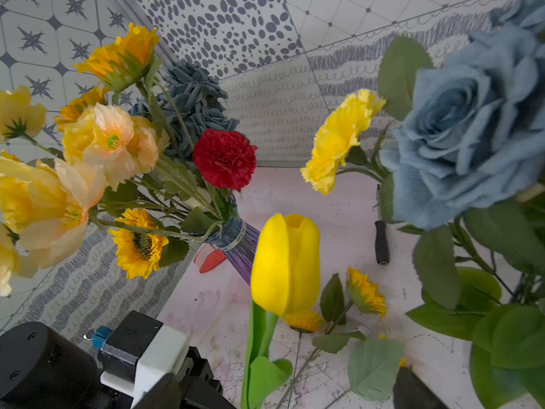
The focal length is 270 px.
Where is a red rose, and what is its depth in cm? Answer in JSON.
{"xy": [225, 158], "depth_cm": 30.8}
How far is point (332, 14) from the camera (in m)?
0.45
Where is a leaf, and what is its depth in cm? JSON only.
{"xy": [406, 57], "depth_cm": 17.7}
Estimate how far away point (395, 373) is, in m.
0.36
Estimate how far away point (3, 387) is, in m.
0.19
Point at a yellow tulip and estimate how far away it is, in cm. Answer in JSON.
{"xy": [285, 271], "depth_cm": 12.0}
